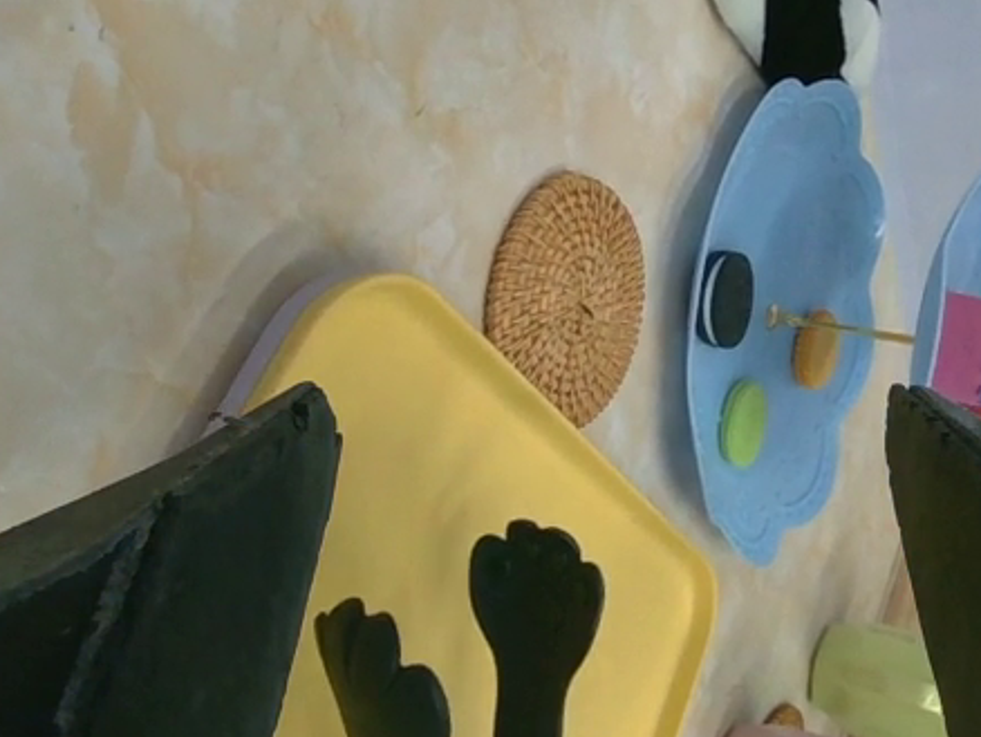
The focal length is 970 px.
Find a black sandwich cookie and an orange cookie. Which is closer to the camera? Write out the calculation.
Black sandwich cookie: pixel (729, 269), depth ≈ 45.6 cm
Orange cookie: pixel (814, 350), depth ≈ 57.3 cm
Compare the depths: 45.6 < 57.3
Closer to the camera: black sandwich cookie
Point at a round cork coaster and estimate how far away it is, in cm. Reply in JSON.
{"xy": [563, 310], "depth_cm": 35.8}
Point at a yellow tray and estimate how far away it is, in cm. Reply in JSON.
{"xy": [464, 455], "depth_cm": 31.4}
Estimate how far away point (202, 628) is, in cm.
10.1
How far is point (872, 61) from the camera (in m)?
0.56
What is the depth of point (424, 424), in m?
0.30
